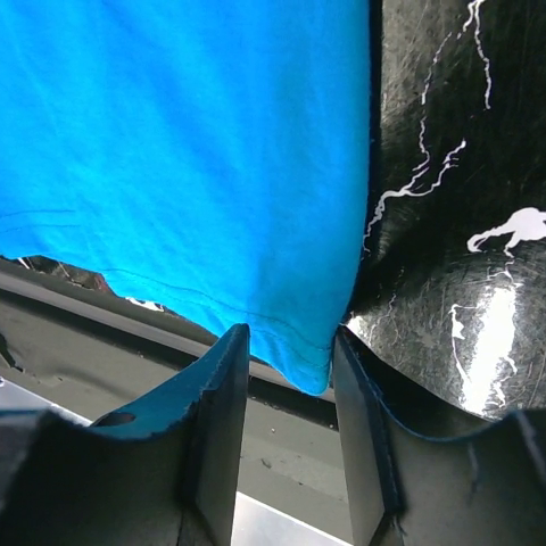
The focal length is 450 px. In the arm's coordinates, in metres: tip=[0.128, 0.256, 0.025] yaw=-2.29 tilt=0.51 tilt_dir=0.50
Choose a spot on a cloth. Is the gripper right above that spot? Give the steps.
Cloth: at (172, 148)
Going straight down, the gripper lands at: (292, 332)
Gap right in the picture ~ -0.042 m
Gap up in the picture ~ 0.055 m
Picture right, in the arm's axes = (cos(yaw), sin(yaw)) = (cos(-2.29), sin(-2.29)) = (-0.659, -0.752)
Picture up, in the arm's axes = (-sin(yaw), cos(yaw)) = (0.752, -0.659)
Move = gap right * picture right + gap up * picture up = -0.042 * (-0.659, -0.752) + 0.055 * (0.752, -0.659) = (0.069, -0.005) m
Goal = tip + move = (0.128, 0.256) + (0.069, -0.005) = (0.197, 0.251) m
Length of the move = sqrt(0.069**2 + (-0.005)**2) = 0.069 m
Lined up (within 0.02 m)? 0.069 >= 0.02, so no
